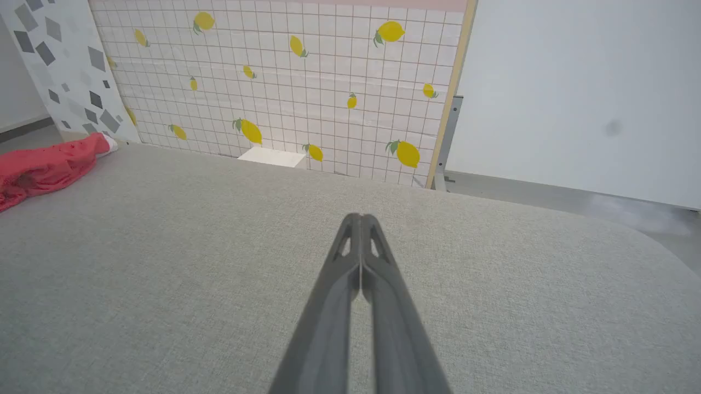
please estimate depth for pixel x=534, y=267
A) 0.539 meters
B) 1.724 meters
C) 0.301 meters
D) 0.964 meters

C

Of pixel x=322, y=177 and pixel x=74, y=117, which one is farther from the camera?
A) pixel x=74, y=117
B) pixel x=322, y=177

A

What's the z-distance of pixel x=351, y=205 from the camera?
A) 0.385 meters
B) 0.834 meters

A

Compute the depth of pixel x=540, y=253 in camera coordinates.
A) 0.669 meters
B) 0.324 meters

B

